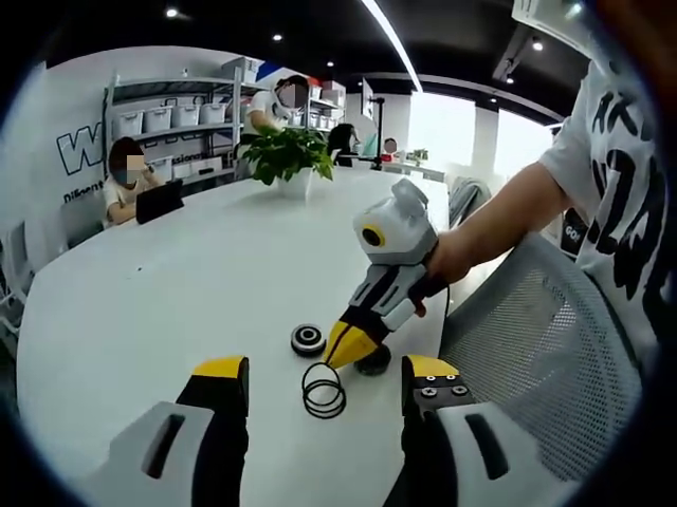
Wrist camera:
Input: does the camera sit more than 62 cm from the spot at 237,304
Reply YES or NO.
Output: NO
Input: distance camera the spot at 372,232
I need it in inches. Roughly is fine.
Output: 9
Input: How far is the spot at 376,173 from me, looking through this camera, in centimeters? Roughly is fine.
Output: 166
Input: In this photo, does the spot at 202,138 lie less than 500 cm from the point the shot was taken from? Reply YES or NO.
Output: YES
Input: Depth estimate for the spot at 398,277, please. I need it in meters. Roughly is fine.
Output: 0.22
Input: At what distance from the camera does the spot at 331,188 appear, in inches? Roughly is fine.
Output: 42
